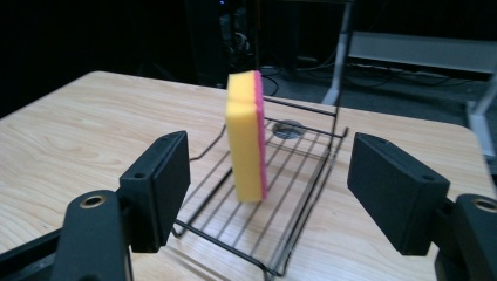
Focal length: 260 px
Can you estimate how wide the sponge at (244, 103) actually is?
a: 1 inch b: 2 inches
a

What size is the sponge at (244, 103) along its longest edge?
a: 9 inches b: 1 inch c: 5 inches d: 3 inches
c

Out of the sponge at (244, 103) and the rack at (256, 230), which is closer in?
a: the sponge b: the rack
a

